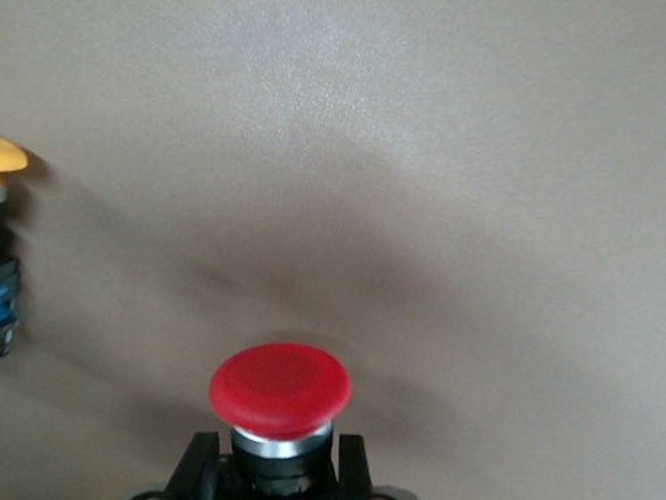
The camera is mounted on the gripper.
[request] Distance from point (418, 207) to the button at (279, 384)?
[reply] 79 millimeters
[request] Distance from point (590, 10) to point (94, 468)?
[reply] 241 millimeters
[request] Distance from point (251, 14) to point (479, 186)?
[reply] 94 millimeters
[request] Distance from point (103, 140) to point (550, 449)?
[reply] 199 millimeters
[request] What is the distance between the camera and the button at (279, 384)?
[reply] 142 millimeters
